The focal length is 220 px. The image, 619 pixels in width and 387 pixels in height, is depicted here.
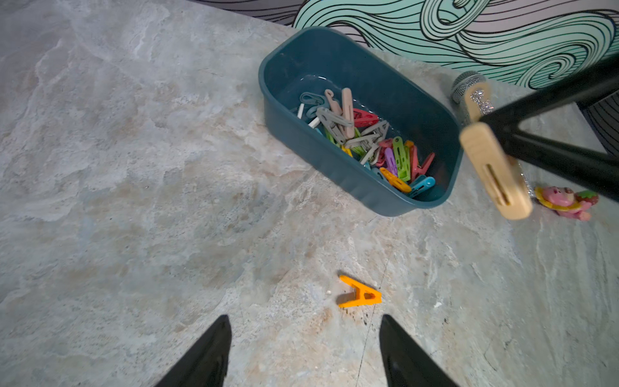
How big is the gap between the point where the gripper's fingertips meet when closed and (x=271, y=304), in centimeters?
12.6

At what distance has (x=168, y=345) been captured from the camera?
0.586 feet

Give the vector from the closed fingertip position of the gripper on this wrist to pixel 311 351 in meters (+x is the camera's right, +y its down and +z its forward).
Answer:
(0.006, 0.084, 0.106)

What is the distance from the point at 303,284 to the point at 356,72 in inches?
11.02

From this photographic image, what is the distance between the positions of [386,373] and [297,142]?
0.210 meters

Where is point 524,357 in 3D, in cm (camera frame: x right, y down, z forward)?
(25.3, 17.3, 24.9)

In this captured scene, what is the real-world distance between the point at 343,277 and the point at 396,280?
6.6 cm

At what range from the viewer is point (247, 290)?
0.680 feet

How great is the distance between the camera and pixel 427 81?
0.411m

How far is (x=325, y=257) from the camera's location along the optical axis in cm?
23.7

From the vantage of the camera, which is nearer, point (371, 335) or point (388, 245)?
point (371, 335)

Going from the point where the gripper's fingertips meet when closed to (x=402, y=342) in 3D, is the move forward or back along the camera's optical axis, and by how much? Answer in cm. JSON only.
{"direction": "back", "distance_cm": 2.0}

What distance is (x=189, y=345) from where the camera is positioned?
0.181 m

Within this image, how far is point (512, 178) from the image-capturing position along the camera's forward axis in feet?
0.384

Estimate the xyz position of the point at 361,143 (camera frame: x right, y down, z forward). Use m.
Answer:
(0.075, -0.065, 0.289)

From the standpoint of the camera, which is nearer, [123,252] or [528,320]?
[123,252]

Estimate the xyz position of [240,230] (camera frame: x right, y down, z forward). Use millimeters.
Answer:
(-68, 33, 227)

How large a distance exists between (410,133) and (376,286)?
217 mm

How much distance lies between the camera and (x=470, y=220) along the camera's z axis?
12.13 inches

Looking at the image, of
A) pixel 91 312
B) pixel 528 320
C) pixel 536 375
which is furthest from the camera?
pixel 528 320

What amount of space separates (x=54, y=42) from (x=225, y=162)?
24.6 cm

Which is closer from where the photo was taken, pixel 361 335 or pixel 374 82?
pixel 361 335

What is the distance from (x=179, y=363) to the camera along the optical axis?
0.214ft

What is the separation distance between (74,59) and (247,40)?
214 mm

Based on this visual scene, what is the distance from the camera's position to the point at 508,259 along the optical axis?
29.8 cm

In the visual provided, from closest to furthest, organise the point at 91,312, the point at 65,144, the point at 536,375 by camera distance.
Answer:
the point at 91,312, the point at 65,144, the point at 536,375

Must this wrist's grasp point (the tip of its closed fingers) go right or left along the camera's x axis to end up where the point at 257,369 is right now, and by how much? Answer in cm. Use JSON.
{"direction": "left", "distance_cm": 4.2}
